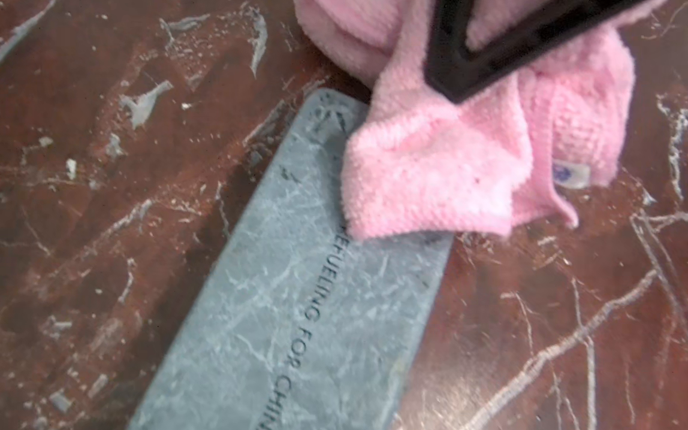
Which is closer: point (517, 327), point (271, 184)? Point (271, 184)
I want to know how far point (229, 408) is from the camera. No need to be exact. 4 in
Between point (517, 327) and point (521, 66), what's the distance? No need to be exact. 4 in
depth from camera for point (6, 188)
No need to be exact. 5 in
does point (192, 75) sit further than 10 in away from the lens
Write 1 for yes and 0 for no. 0
